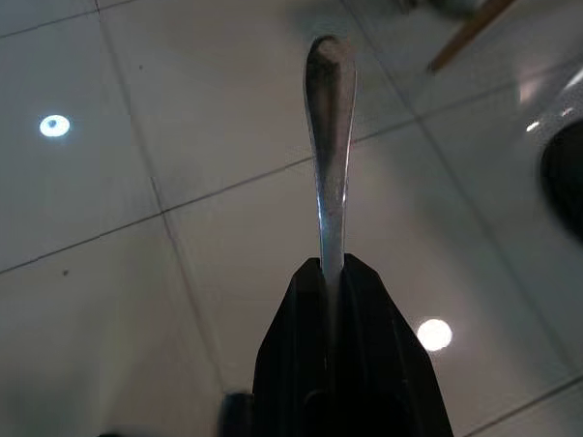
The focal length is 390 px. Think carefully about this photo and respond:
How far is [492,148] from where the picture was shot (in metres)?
0.866

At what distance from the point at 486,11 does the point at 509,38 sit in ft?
0.797

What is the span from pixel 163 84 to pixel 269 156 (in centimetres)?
30.9

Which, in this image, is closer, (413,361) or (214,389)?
(413,361)

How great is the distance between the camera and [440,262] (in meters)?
0.789

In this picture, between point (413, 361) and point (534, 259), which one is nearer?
point (413, 361)

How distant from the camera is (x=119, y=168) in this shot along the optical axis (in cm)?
82.9

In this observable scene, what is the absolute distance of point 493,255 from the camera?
0.806 m

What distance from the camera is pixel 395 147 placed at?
2.794ft

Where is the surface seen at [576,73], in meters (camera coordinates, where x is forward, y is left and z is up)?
(0.922, -0.658, 0.334)

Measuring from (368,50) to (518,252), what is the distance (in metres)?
0.561

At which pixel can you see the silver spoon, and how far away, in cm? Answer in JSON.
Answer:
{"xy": [331, 136], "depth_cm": 10.2}

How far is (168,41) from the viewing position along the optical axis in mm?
944

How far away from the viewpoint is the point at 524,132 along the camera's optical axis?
879mm

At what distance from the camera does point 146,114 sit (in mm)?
871

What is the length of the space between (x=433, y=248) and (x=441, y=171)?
170 mm

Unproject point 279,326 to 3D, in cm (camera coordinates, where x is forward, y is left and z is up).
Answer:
(8.2, 0.2, -2.2)

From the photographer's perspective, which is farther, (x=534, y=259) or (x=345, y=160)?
(x=534, y=259)
